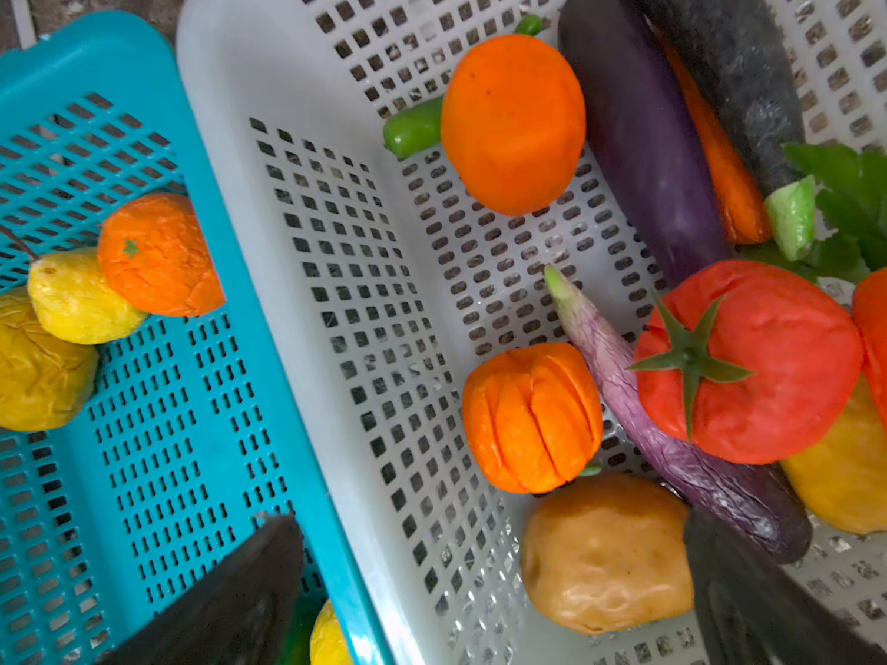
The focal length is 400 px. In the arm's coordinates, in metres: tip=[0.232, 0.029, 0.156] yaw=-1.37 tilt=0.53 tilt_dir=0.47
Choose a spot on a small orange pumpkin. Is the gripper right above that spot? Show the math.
Small orange pumpkin: pixel (154, 256)
Where the gripper would land: (515, 444)
Error right in the picture ≈ -0.193 m
Error up in the picture ≈ 0.081 m
Picture right, in the arm's axes = (cos(yaw), sin(yaw)) = (cos(-1.37), sin(-1.37)) = (0.199, -0.980)
Picture up, in the arm's axes = (-sin(yaw), cos(yaw)) = (0.980, 0.199)
Move = error right × picture right + error up × picture up = -0.193 × (0.199, -0.980) + 0.081 × (0.980, 0.199) = (0.041, 0.205) m
Goal = tip + move = (0.232, 0.029) + (0.041, 0.205) = (0.273, 0.234) m
Distance to move = √(0.041² + 0.205²) = 0.209 m
Lined up (within 0.02 m)? 0.209 ≥ 0.02, so no
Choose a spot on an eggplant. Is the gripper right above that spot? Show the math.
Eggplant: pixel (645, 143)
Where the gripper would land: (515, 444)
Error right in the picture ≈ 0.061 m
Error up in the picture ≈ 0.127 m
Picture right, in the arm's axes = (cos(yaw), sin(yaw)) = (cos(-1.37), sin(-1.37)) = (0.199, -0.980)
Picture up, in the arm's axes = (-sin(yaw), cos(yaw)) = (0.980, 0.199)
Move = error right × picture right + error up × picture up = 0.061 × (0.199, -0.980) + 0.127 × (0.980, 0.199) = (0.137, -0.035) m
Goal = tip + move = (0.232, 0.029) + (0.137, -0.035) = (0.369, -0.006) m
Distance to move = √(0.137² + (-0.035)²) = 0.141 m
Lined up (within 0.02 m)? 0.141 ≥ 0.02, so no
